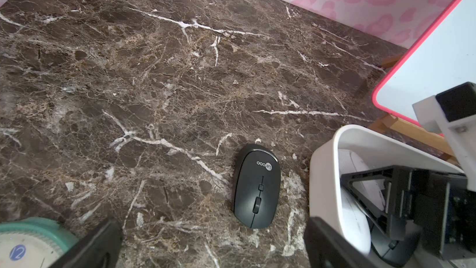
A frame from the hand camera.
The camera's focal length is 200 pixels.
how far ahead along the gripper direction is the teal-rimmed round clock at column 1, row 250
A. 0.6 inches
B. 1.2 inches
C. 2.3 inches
B. 1.2 inches
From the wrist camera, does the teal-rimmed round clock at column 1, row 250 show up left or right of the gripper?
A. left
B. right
A. left
